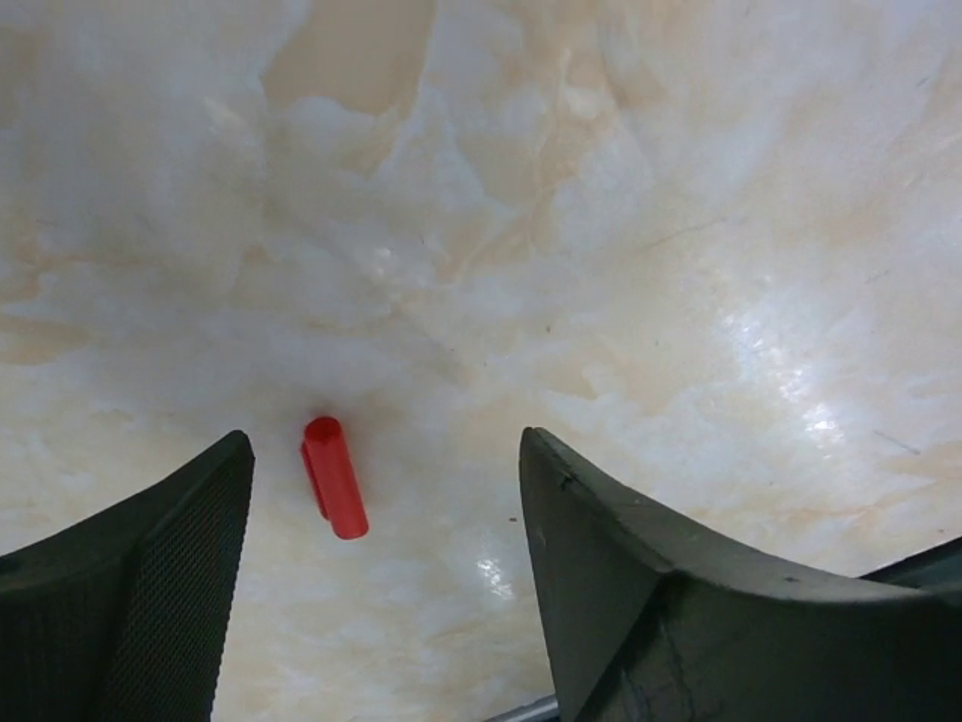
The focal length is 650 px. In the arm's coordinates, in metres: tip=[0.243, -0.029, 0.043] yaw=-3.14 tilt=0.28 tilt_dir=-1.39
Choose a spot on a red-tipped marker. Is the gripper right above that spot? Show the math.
Red-tipped marker: pixel (325, 450)
Spot straight below the gripper: (392, 370)
Gap right in the picture ≈ -0.018 m
Gap up in the picture ≈ -0.023 m
Picture right, in the arm's axes = (cos(yaw), sin(yaw)) = (cos(-3.14), sin(-3.14)) = (-1.000, -0.002)
Picture up, in the arm's axes = (-sin(yaw), cos(yaw)) = (0.002, -1.000)
Move = gap right × picture right + gap up × picture up = -0.018 × (-1.000, -0.002) + (-0.023) × (0.002, -1.000) = (0.018, 0.023) m
Target = tip + move = (0.243, -0.029) + (0.018, 0.023) = (0.261, -0.006) m
Length of the move = √(0.018² + 0.023²) = 0.029 m
Lined up (within 0.02 m)? 0.029 ≥ 0.02, so no
